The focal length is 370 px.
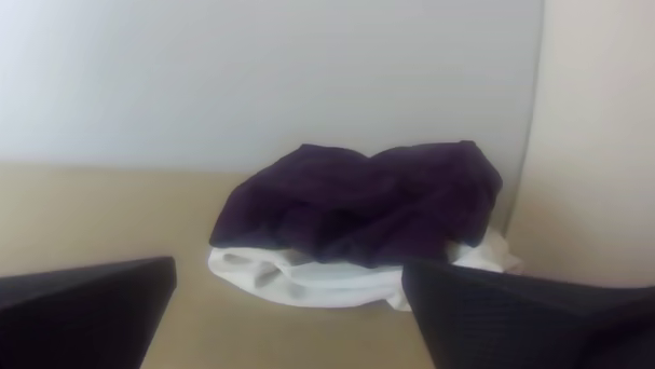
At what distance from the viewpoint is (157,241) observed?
36.1 cm

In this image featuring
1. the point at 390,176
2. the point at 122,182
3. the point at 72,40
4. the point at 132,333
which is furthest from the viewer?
the point at 72,40

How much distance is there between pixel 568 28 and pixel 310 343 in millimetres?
801

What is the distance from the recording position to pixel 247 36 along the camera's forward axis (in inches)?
25.73

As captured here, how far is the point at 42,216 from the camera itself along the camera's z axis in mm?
364

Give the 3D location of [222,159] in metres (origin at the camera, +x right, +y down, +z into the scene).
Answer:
(-0.216, -0.052, 0.746)

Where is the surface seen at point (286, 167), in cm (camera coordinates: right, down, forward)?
(-4.5, -1.8, 40.8)

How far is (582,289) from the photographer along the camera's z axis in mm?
57

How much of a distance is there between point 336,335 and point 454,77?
615mm

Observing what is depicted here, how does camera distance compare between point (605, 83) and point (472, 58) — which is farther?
point (472, 58)

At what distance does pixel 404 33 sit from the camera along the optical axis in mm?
674

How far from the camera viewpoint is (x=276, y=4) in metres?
0.635

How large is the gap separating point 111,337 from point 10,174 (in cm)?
63.8

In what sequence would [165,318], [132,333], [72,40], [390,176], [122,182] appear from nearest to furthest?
[132,333]
[165,318]
[390,176]
[122,182]
[72,40]

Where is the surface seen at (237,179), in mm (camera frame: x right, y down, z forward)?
(-132, -7, 539)

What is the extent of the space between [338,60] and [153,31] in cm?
37.2

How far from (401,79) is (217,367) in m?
0.630

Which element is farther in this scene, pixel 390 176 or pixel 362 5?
pixel 362 5

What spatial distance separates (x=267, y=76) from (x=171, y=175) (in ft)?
0.914

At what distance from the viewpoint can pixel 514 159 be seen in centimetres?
79.9

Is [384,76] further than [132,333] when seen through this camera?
Yes

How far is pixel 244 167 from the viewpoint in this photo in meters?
0.757

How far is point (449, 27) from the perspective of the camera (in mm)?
674
